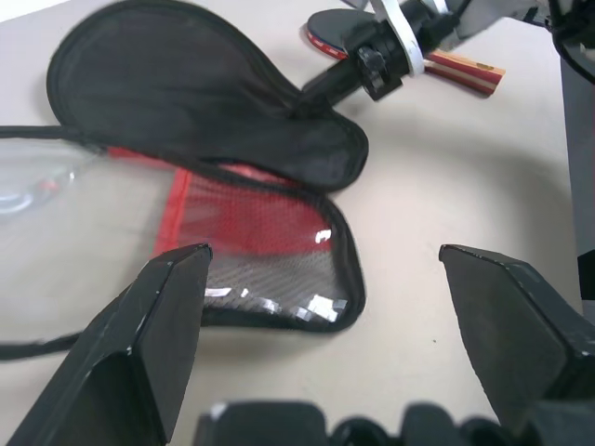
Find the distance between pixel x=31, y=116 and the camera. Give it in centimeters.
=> 30.9
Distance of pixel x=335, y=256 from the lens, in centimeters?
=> 24.7
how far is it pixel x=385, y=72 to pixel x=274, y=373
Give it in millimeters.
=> 222
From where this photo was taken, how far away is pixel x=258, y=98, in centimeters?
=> 34.7
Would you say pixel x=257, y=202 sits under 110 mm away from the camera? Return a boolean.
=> false
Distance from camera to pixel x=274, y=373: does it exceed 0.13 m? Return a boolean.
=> true
